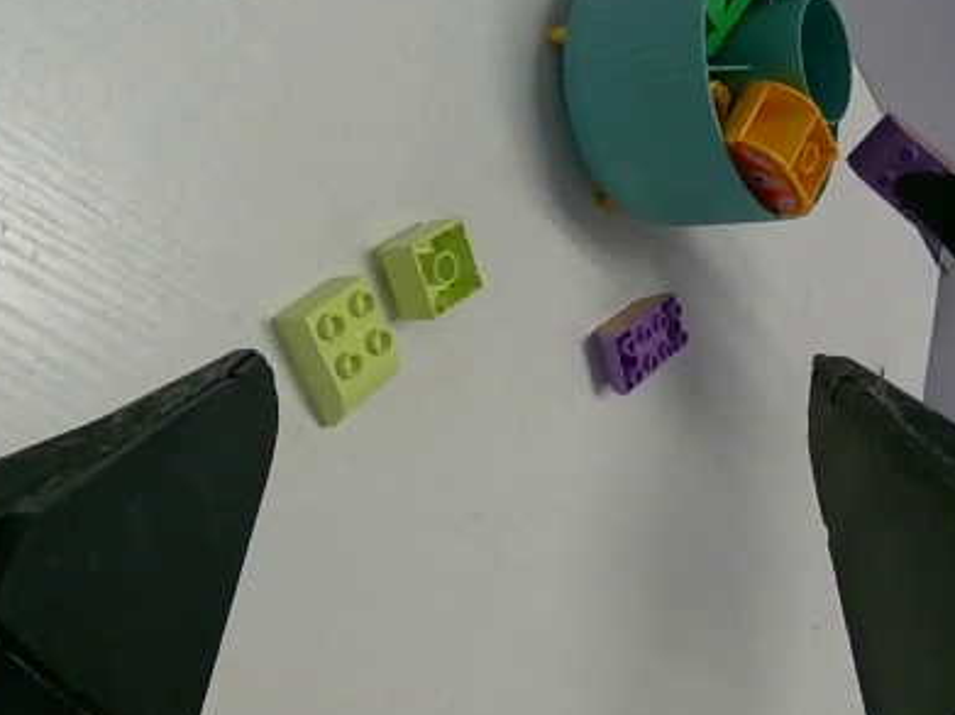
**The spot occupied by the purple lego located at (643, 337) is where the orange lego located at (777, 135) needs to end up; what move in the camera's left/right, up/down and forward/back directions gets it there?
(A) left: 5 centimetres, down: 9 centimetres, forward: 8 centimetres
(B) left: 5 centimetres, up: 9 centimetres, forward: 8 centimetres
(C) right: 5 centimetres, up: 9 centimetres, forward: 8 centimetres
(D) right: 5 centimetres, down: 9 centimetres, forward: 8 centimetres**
A

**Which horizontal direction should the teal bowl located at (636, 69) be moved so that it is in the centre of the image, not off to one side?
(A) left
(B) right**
A

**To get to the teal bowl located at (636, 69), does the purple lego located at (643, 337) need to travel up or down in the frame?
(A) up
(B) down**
A

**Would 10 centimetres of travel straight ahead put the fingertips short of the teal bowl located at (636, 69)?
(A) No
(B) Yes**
B

